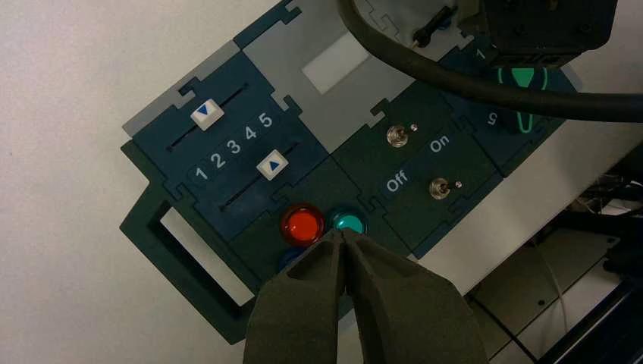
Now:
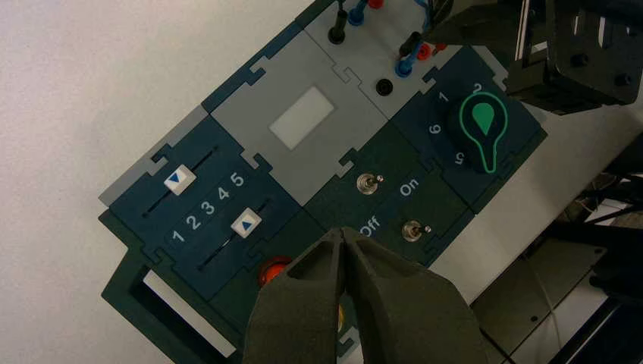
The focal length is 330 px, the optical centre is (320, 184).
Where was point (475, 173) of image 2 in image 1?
[508, 133]
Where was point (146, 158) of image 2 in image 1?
[173, 90]
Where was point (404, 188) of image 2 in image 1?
[434, 144]
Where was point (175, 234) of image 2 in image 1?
[198, 171]
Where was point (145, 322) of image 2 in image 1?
[163, 259]
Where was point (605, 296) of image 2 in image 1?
[615, 284]
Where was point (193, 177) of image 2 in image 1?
[221, 112]
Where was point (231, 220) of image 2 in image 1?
[257, 161]
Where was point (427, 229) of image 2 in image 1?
[457, 184]
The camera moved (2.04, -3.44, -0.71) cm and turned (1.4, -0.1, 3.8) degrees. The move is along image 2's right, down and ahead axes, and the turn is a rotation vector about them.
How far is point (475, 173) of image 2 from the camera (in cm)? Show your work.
In image 1: (508, 133)
Lens distortion: small
Corrected for the turn = (508, 133) rotated by (-1.4, 0.1, -3.8) degrees = (505, 129)
Parallax in y = 129 − 173 = -44 px
Pixels from centre = 129 − 184 = -55 px
Depth = (focal length × move down − pixels from centre × move ahead) ÷ parallax = (330 × (-3.44) − (-55) × (-0.71)) ÷ (-44) = (-1135.2 − 39.05) ÷ (-44) = -1174.25 ÷ (-44) = 26.7 cm
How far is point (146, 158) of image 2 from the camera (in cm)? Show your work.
In image 1: (173, 90)
Lens distortion: small
Corrected for the turn = (173, 90) rotated by (-1.4, 0.1, -3.8) degrees = (169, 109)
Parallax in y = 109 − 158 = -49 px
Pixels from centre = 109 − 184 = -75 px
Depth = (focal length × move down − pixels from centre × move ahead) ÷ parallax = (330 × (-3.44) − (-75) × (-0.71)) ÷ (-49) = (-1135.2 − 53.25) ÷ (-49) = -1188.45 ÷ (-49) = 24.3 cm
